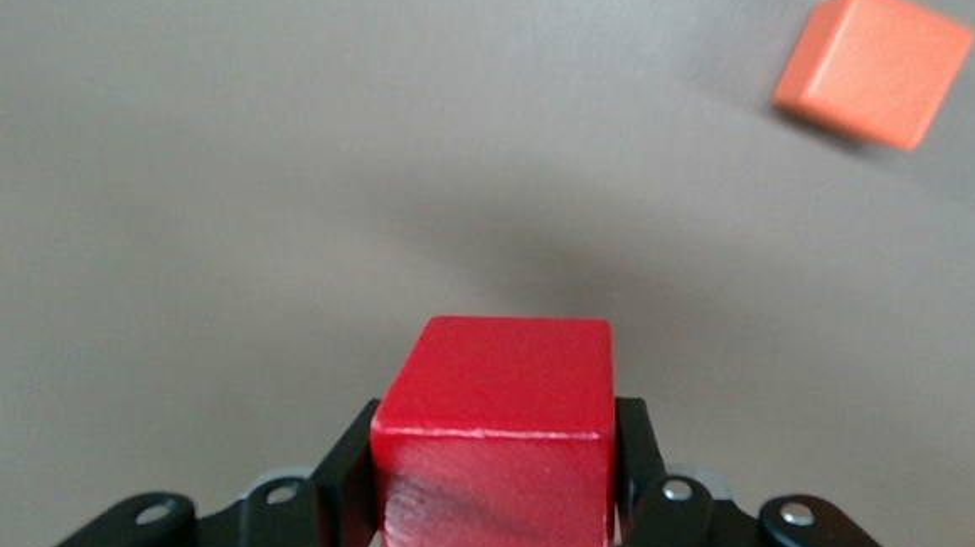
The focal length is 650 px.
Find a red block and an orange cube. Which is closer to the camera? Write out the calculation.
Red block: at (492, 431), depth ≈ 12.7 cm
Orange cube: at (878, 59), depth ≈ 24.7 cm
Compare the depths: 12.7 < 24.7
Closer to the camera: red block
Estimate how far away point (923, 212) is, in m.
0.298
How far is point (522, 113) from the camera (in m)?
0.308
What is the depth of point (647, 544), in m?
0.097
